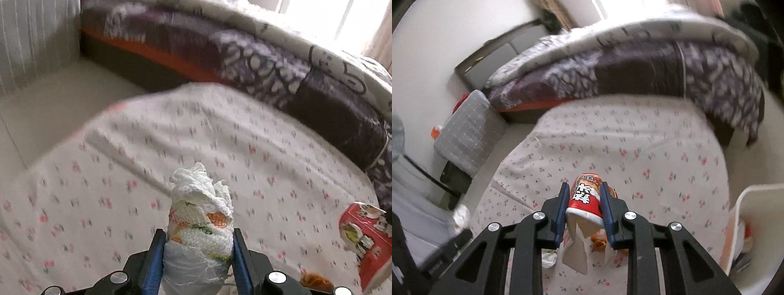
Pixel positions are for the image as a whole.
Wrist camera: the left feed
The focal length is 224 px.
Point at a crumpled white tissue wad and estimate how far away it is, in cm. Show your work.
Location: (199, 204)
Opposite edges: (166, 243), (233, 250)
Size in pixels = √((233 − 166)² + (250 − 243)²) = 67 px
True size ≈ 3.2 cm
Distance from the camera = focal length × true size ÷ size in pixels = 224 × 3.2 ÷ 67 = 10.7 cm
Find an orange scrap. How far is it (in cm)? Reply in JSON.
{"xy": [314, 278], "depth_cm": 24.2}
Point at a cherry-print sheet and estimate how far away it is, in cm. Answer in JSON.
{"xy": [126, 179], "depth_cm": 29.9}
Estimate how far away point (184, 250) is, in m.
0.101
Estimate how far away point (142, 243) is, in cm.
25.0
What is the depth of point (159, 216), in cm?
27.8
